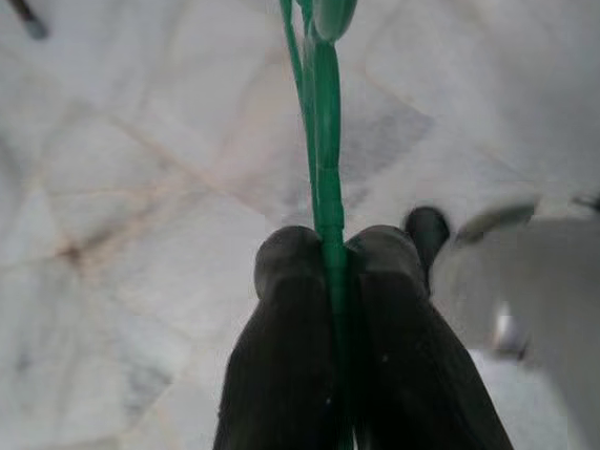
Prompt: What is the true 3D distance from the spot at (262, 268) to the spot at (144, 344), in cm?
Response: Just about 65.0 cm.

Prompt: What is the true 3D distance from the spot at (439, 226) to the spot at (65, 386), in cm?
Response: Just about 65.1 cm.

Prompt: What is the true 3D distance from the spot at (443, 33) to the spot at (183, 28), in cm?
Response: Just about 37.1 cm.

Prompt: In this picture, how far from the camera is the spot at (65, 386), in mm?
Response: About 688 mm.

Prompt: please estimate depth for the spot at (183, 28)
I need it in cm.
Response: About 62.0 cm from the camera.

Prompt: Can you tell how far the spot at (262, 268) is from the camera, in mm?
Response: Close to 83 mm.

